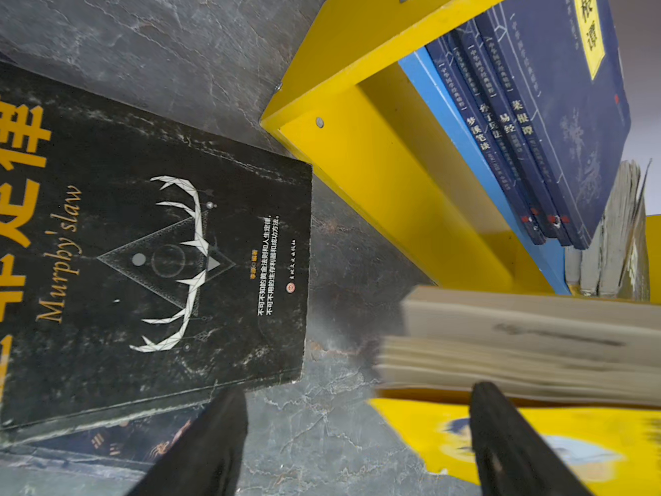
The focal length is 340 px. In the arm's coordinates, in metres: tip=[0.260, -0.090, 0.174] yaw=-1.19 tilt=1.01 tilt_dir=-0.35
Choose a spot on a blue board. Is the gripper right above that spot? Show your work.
Blue board: pixel (418, 68)
Where the gripper would land: (349, 408)
Offset right in the image ≈ 0.073 m
Offset up in the image ≈ 0.143 m
Image right, in the arm's axes = (cos(yaw), sin(yaw)) = (cos(-1.19), sin(-1.19)) = (0.372, -0.928)
Image up, in the arm's axes = (-sin(yaw), cos(yaw)) = (0.928, 0.372)
Move = offset right × image right + offset up × image up = 0.073 × (0.372, -0.928) + 0.143 × (0.928, 0.372) = (0.160, -0.015) m
New position = tip + move = (0.260, -0.090) + (0.160, -0.015) = (0.420, -0.105) m
Distance to move = √(0.160² + (-0.015)²) = 0.161 m
Lined up (within 0.02 m)? 0.161 ≥ 0.02, so no
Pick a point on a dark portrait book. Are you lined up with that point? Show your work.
Dark portrait book: pixel (88, 250)
Where the gripper would land: (349, 408)
Offset right in the image ≈ -0.042 m
Offset up in the image ≈ 0.049 m
Image right, in the arm's axes = (cos(yaw), sin(yaw)) = (cos(-1.19), sin(-1.19)) = (0.372, -0.928)
Image up, in the arm's axes = (-sin(yaw), cos(yaw)) = (0.928, 0.372)
Move = offset right × image right + offset up × image up = -0.042 × (0.372, -0.928) + 0.049 × (0.928, 0.372) = (0.030, 0.057) m
New position = tip + move = (0.260, -0.090) + (0.030, 0.057) = (0.290, -0.033) m
Distance to move = √(0.030² + 0.057²) = 0.064 m
Lined up (within 0.02 m)? 0.064 ≥ 0.02, so no
